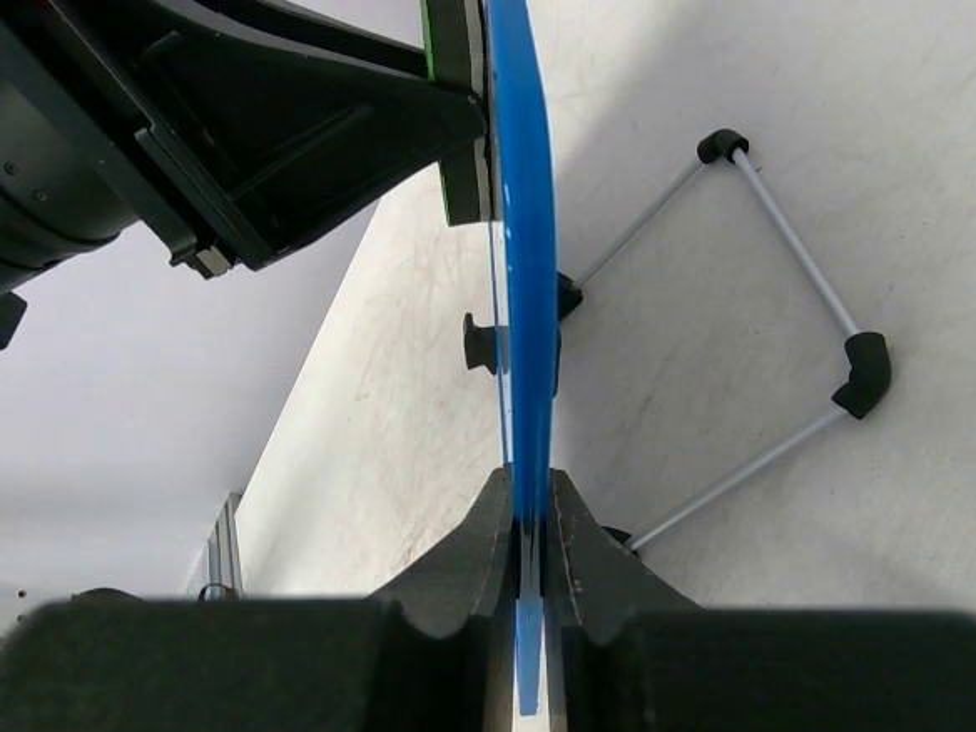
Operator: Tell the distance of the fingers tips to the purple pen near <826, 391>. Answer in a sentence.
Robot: I can't tell, because I don't see any purple pen.
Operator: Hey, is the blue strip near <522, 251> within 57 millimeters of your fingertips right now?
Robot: no
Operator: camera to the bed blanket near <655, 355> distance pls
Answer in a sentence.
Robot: I don't see the bed blanket anywhere in the frame.
